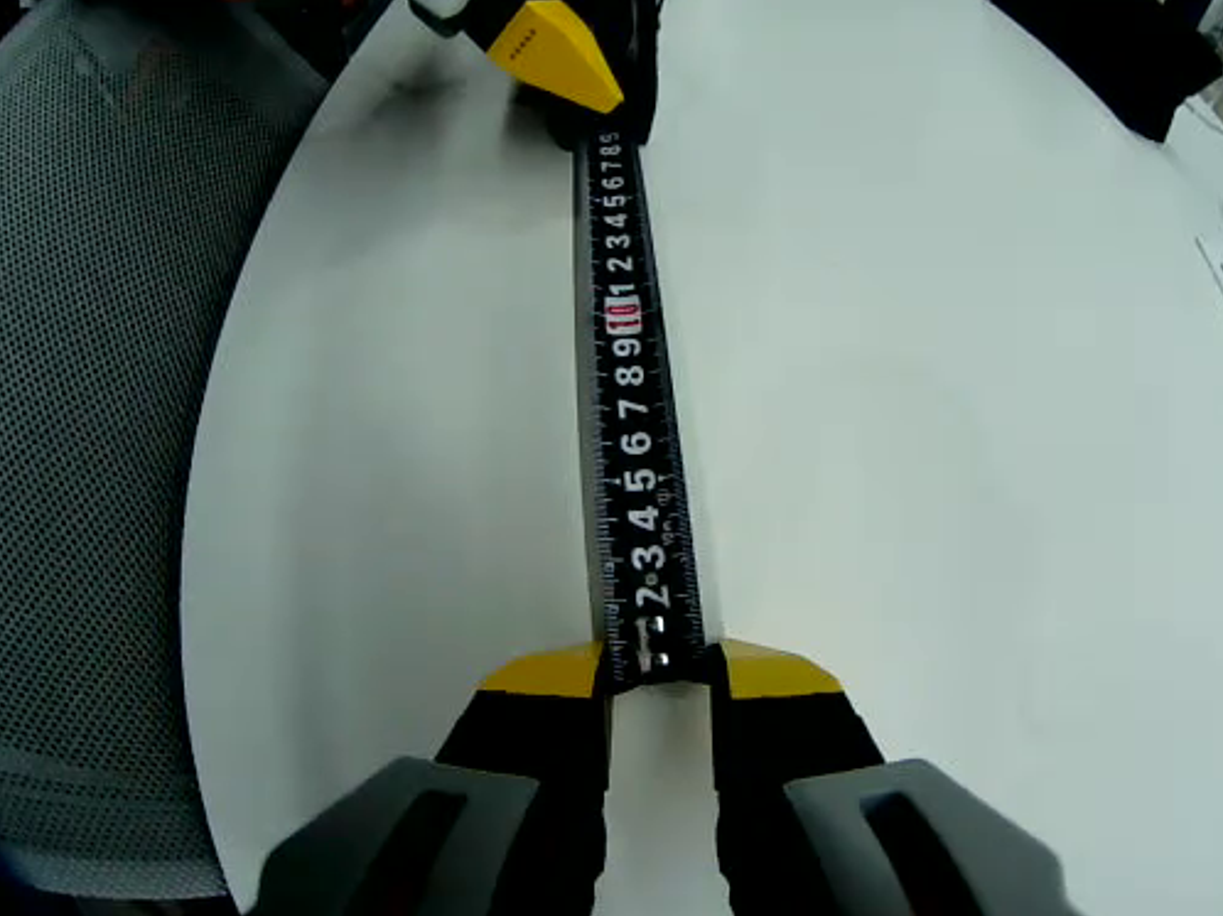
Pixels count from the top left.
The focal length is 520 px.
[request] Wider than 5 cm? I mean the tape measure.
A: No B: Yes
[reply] A
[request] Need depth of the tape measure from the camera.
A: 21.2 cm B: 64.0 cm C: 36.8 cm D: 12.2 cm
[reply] D
